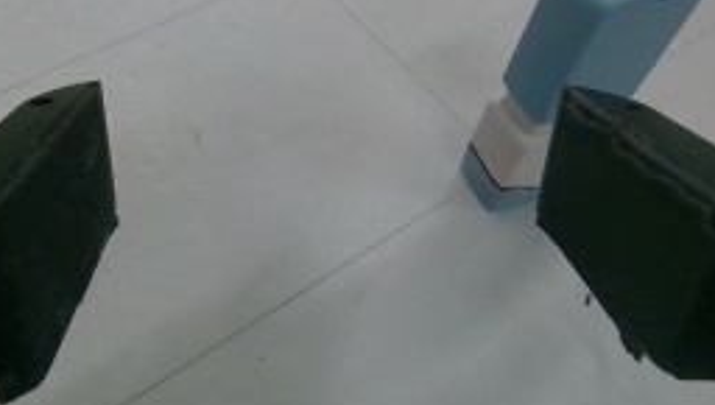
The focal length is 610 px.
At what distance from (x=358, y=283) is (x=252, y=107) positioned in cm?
5.5

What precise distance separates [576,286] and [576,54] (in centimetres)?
5.8

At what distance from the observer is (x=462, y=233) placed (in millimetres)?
147

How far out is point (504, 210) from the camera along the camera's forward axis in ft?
0.495

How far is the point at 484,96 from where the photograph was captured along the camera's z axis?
0.550 feet

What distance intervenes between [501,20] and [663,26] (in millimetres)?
77

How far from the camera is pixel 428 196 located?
0.494ft

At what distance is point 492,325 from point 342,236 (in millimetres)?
38

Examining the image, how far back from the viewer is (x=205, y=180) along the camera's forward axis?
14.6 centimetres

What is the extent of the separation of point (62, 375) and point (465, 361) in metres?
0.083

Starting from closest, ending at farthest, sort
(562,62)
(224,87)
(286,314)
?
(562,62) → (286,314) → (224,87)

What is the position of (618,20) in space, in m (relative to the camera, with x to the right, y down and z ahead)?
(0.042, -0.030, 0.103)

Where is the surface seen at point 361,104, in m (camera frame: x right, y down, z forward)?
(0.001, -0.026, 0.162)

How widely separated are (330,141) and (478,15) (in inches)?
2.55

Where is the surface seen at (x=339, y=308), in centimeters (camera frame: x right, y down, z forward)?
(-0.4, 2.3, 13.4)

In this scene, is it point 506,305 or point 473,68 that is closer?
point 506,305

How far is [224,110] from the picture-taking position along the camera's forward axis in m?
0.157

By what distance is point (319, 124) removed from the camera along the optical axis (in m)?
0.157

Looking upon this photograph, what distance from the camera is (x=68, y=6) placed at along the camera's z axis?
170 millimetres

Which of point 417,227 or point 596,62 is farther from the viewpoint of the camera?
point 417,227

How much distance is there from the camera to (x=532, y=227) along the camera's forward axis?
0.490ft

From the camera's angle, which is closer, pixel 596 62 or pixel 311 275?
pixel 596 62

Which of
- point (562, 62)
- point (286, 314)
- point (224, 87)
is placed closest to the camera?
point (562, 62)
